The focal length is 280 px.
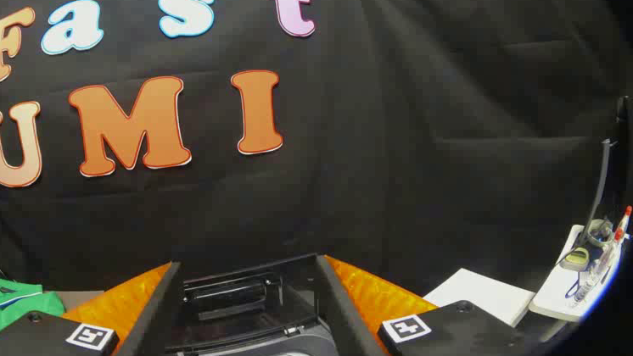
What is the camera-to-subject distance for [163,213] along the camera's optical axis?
0.85 metres

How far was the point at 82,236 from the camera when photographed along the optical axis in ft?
2.37

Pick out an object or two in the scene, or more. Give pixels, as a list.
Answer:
- orange quilted cloth (375,296)
- white tray (578,275)

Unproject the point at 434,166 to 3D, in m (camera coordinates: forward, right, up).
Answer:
(1.117, 0.512, 0.044)

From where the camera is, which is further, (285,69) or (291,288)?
(285,69)

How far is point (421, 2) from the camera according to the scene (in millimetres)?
956

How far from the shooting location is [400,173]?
1201 mm

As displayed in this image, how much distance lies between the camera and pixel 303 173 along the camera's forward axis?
3.545 ft

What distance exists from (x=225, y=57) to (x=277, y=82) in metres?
0.22

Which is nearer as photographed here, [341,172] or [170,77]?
[170,77]

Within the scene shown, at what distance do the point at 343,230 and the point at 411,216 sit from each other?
0.32 meters

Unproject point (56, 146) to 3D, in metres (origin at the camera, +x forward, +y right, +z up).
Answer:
(0.622, -0.855, 0.104)

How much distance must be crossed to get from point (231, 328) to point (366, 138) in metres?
0.95

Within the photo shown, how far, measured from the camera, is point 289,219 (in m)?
1.08

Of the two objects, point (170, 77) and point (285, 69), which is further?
point (285, 69)

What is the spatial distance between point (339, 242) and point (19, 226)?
1349 millimetres

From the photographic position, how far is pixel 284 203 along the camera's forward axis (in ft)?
3.49

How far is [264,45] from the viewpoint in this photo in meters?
0.93
